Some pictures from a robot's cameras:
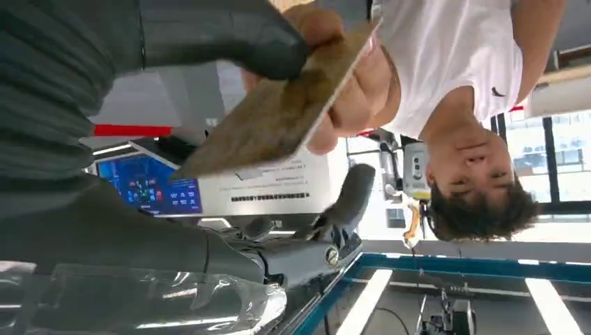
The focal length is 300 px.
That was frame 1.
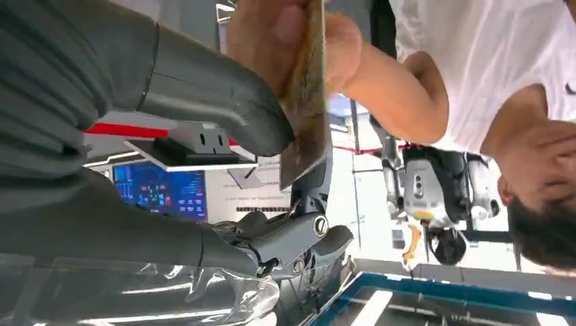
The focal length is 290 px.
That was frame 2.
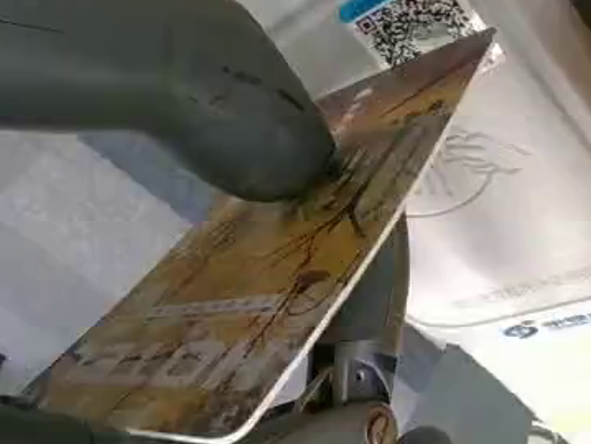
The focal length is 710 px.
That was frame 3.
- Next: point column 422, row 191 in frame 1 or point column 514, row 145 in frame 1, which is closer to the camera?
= point column 422, row 191 in frame 1
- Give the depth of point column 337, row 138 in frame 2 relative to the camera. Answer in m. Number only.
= 5.37
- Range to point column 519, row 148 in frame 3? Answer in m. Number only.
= 0.15
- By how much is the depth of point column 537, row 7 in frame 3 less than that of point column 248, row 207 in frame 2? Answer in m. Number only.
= 5.66
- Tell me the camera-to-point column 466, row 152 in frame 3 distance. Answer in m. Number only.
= 0.16
